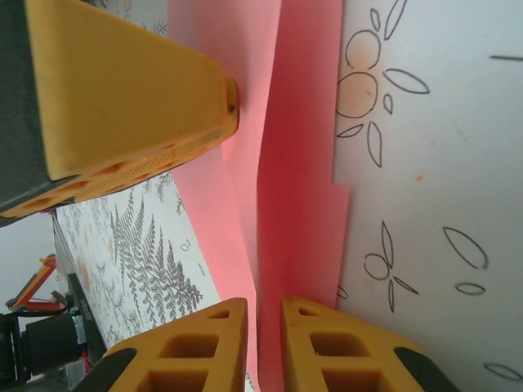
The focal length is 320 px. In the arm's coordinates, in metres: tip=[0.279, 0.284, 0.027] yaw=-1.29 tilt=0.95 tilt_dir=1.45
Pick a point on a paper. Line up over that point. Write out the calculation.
Paper: at (298, 163)
Where the gripper would land: (276, 308)
Gap right in the image ≈ 0.003 m
Gap up in the image ≈ 0.043 m
Image right, in the arm's axes = (cos(yaw), sin(yaw)) = (cos(-1.29), sin(-1.29)) = (0.277, -0.961)
Image up, in the arm's axes = (-sin(yaw), cos(yaw)) = (0.961, 0.277)
Move = gap right * image right + gap up * image up = 0.003 * (0.277, -0.961) + 0.043 * (0.961, 0.277) = (0.042, 0.009) m
New position = tip + move = (0.279, 0.284) + (0.042, 0.009) = (0.321, 0.293) m
Length of the move = sqrt(0.042^2 + 0.009^2) = 0.043 m
Lined up before moving (within 0.02 m)? 0.043 >= 0.02, so no
